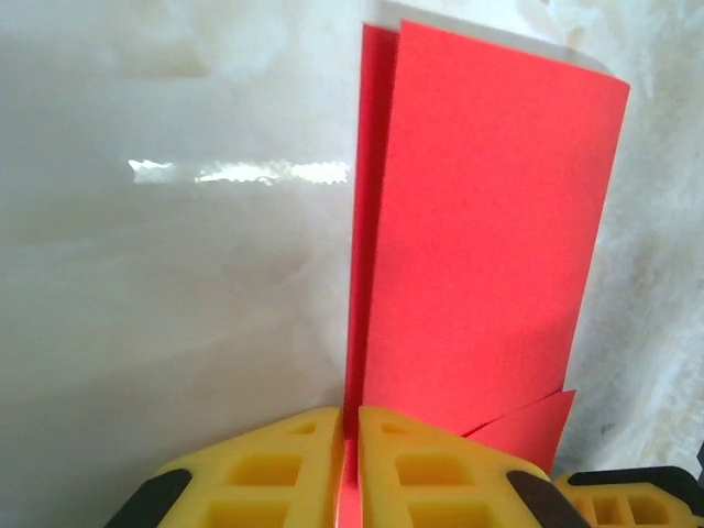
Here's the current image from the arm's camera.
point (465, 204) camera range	10 centimetres.
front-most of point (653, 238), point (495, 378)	Point (495, 378).
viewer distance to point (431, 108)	8 centimetres.
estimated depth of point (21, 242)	5 centimetres.
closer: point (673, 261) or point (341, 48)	Point (341, 48).
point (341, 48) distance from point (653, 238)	16 centimetres.
